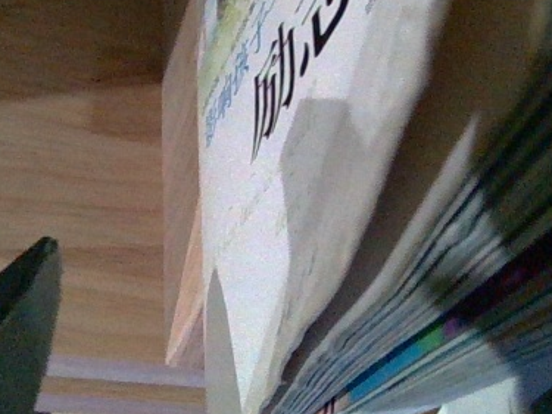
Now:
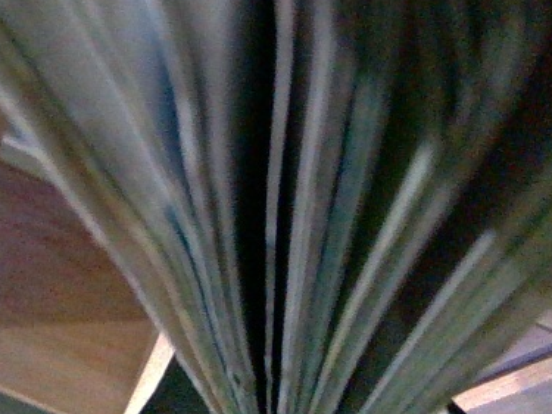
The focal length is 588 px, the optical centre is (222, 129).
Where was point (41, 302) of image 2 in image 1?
out of view
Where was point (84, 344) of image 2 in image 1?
out of view
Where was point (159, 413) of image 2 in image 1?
on the gripper
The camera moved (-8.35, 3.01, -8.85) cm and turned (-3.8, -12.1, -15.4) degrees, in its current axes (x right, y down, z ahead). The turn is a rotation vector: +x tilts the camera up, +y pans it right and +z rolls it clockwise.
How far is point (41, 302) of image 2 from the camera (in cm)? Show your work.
Match in image 1: out of view, so can't triangulate
Estimated depth ≈ 77.2 cm
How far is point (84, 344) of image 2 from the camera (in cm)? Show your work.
Match in image 1: out of view, so can't triangulate
Estimated depth ≈ 76.8 cm
